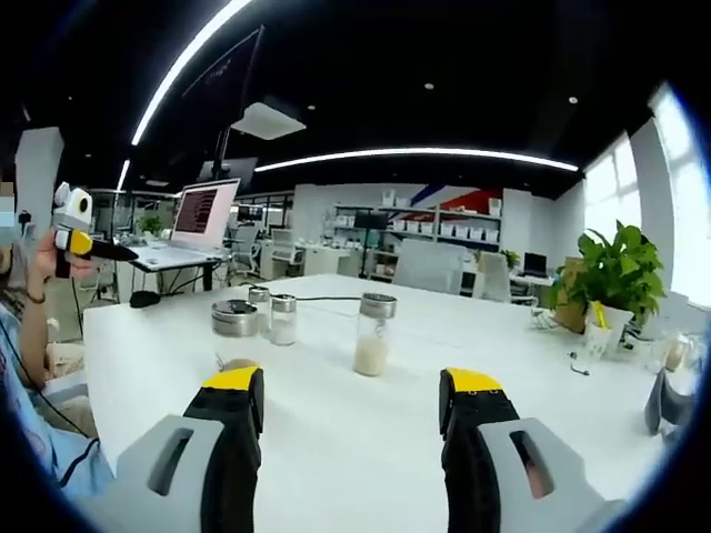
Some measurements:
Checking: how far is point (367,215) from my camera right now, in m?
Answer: ~4.065 m
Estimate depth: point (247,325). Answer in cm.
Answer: ~21.3 cm
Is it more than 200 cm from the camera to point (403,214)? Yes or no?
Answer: Yes
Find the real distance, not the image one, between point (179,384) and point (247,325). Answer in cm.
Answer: ~16.2 cm
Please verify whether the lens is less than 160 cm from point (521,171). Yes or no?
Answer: No
